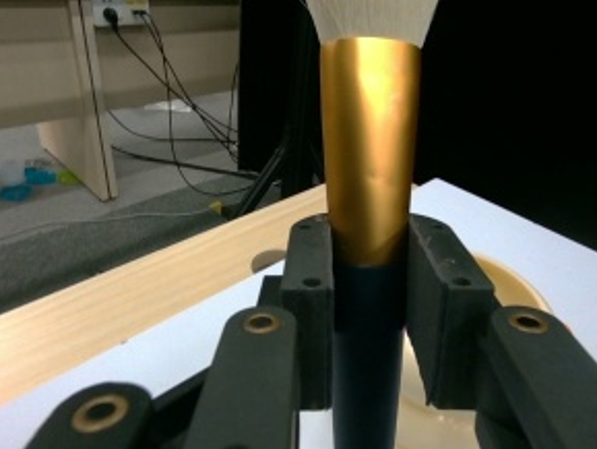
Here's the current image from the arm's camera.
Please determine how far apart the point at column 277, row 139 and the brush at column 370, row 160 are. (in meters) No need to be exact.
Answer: 1.51m.
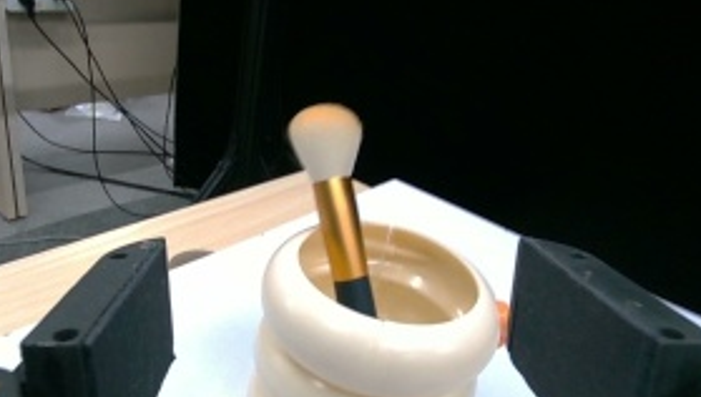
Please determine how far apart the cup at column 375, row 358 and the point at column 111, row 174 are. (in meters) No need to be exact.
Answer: 1.97m.
